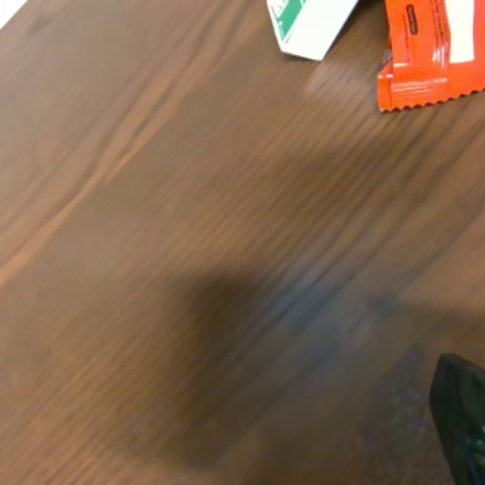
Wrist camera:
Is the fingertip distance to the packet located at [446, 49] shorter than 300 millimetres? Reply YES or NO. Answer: YES.
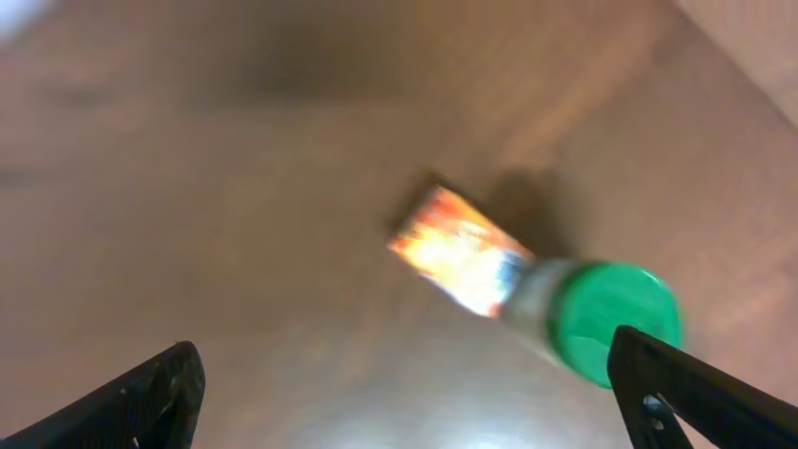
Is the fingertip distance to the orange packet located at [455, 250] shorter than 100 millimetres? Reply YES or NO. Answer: NO.
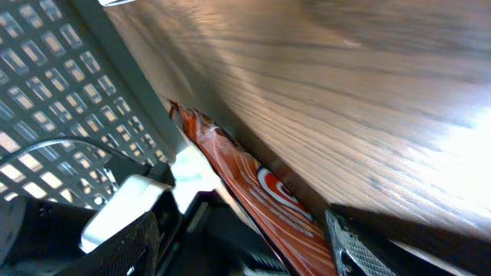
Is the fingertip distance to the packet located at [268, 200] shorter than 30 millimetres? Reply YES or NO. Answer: YES.
